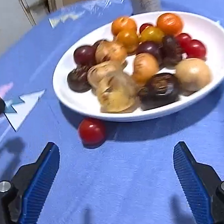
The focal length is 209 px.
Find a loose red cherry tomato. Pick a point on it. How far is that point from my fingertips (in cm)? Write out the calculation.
Where the fingertips would meet: at (119, 149), depth ≈ 12.9 cm
Loose red cherry tomato: at (92, 131), depth ≈ 21.8 cm
Ahead = object depth − fingertip depth = 21.8 − 12.9 = 8.9 cm
Right of the fingertips ≈ -2.7 cm
Down from the fingertips ≈ 0.5 cm
Total distance = √(ahead² + right² + down²) = √(8.9² + (-2.7)² + 0.5²) = 9.3 cm
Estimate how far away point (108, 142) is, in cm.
22.8
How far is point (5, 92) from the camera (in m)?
0.391
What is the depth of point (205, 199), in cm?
6.9
